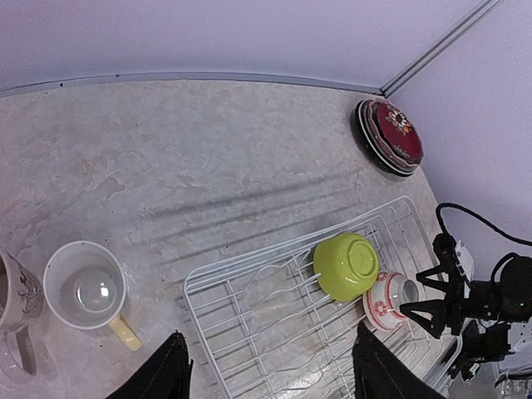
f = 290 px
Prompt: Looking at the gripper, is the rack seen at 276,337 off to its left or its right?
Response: It's right for the rack seen at 276,337.

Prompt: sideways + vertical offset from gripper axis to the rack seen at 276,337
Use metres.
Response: Aligning the claw with the rack seen at 276,337 in the end effector's frame takes 0.014 m right and 0.257 m down.

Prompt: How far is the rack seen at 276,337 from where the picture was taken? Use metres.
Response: Close to 0.386 m.

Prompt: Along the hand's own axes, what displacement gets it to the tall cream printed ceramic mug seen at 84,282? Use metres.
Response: You'd move 0.219 m left, 0.132 m down and 0.162 m forward.

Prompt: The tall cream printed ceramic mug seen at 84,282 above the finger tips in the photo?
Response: Yes.

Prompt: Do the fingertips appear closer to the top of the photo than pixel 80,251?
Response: No.

